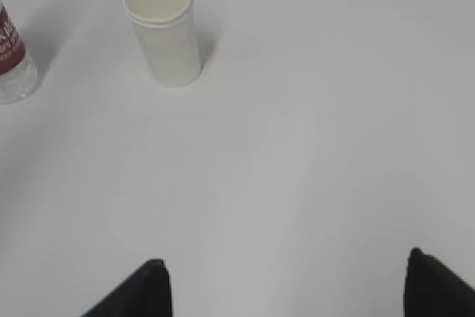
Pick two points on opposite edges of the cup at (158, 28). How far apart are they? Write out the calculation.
Actual span ≈ 5.8 cm
Edge pixels: (135, 32), (194, 24)
Span in the image = √((194 − 135)² + (32 − 24)²) = 60 px
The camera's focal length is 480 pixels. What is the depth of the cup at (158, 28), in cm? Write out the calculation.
Depth = focal length × actual span ÷ span in the image = 480 × 5.8 ÷ 60 = 46.4 cm
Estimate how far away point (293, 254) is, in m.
0.405
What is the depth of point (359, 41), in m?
0.585
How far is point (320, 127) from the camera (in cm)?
49.6
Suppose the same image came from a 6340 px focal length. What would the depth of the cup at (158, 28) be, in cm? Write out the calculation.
Depth = focal length × actual span ÷ span in the image = 6340 × 5.8 ÷ 60 = 612.9 cm
